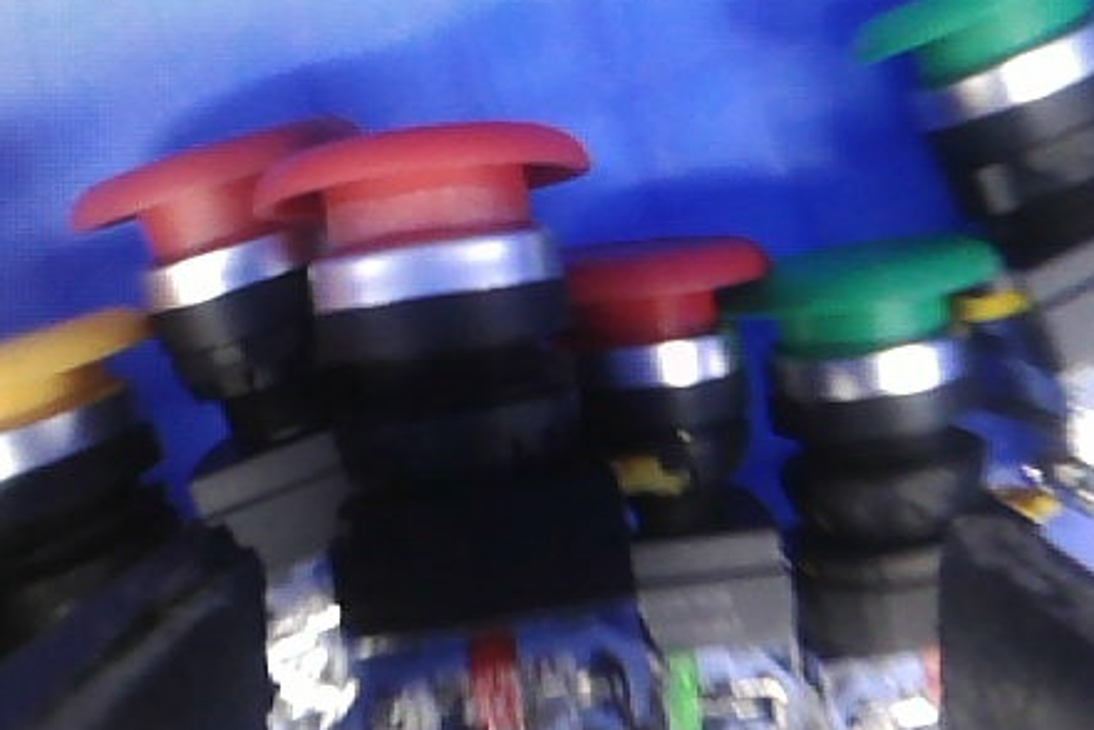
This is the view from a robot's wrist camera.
### To centre the red cap near (189,199) in the photo, should the red cap near (189,199) be slid left or right, as seen from the camera? Format: JSON
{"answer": "right"}

### Knock the red button near (445,180) into the red cap near (189,199): which way does the red cap near (189,199) go on camera, left or right? Format: JSON
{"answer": "left"}

